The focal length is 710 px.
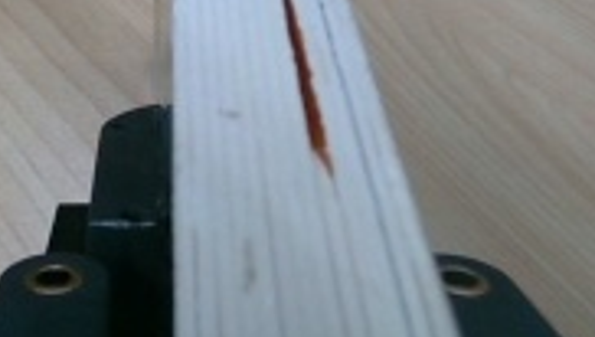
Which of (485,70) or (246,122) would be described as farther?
(485,70)

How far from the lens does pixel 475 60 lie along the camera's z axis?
0.246 meters

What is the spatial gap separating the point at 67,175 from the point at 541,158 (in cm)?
13.9

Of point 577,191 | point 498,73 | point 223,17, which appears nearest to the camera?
point 223,17

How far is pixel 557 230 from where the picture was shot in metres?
0.211

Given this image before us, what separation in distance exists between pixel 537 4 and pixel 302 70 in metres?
0.203

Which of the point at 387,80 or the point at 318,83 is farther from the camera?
the point at 387,80

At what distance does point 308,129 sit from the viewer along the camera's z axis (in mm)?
78

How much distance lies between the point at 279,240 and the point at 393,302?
11mm

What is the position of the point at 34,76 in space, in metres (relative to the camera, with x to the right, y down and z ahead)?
(-0.087, -0.030, 0.223)

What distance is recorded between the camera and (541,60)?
24.8cm

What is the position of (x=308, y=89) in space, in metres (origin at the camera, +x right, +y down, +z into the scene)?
(0.001, -0.009, 0.081)

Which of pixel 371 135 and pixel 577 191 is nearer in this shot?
pixel 371 135

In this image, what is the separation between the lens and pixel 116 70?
0.228 m

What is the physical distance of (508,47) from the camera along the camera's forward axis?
0.250m

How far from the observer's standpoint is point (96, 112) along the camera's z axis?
217 mm

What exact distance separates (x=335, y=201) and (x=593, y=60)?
0.204 m

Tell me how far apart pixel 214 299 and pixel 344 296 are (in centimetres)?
1.1

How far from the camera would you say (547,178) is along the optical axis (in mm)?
220

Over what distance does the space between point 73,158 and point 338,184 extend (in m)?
0.151

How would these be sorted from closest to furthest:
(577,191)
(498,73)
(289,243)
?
(289,243) → (577,191) → (498,73)

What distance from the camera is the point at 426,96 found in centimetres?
23.4

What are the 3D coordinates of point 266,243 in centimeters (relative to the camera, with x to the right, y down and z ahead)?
(-0.3, 0.7, 6.7)
